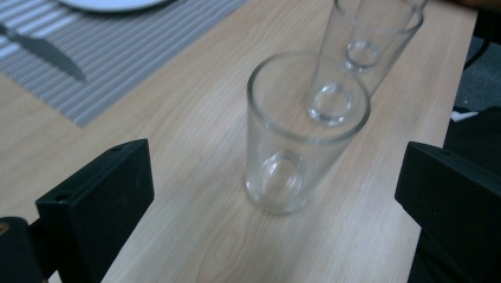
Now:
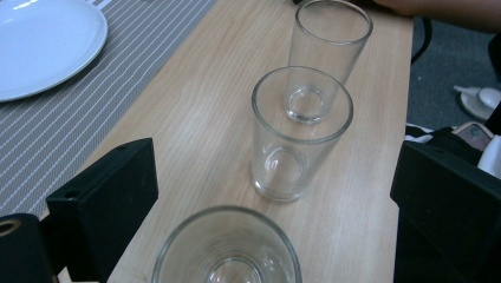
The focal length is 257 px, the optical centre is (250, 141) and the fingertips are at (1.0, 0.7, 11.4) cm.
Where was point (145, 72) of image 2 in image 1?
[218, 13]
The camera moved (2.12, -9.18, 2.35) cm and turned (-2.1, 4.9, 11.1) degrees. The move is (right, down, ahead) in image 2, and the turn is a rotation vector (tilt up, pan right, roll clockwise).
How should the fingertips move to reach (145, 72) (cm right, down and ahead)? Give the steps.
In image 1: (218, 13)
Lens distortion: small
Corrected for the turn = (218, 13) rotated by (2.1, -4.9, -11.1) degrees = (169, 10)
Shift in y = 10 − 72 = -62 px
Pixels from centre = 10 − 141 = -131 px
Depth = (focal length × move down − pixels from centre × move ahead) / shift = (257 × (-9.18) − (-131) × 2.35) / (-62) = (-2359.26 − (-307.85)) / (-62) = -2051.41 / (-62) = 33.1 cm
Right of the camera = (x − centre x) × depth / focal length = (145 − 250) × 33.1 / 257 = -13.5 cm
Down from the camera = (y − centre y) × depth / focal length = (72 − 141) × 33.1 / 257 = -8.9 cm
Offset = (right, down, depth) − fingertips = (-13.5, -8.9, 33.1) − (1.0, 0.7, 11.4) = (-14.5, -9.6, 21.7) cm
Would closing now pinch that exact spot? no
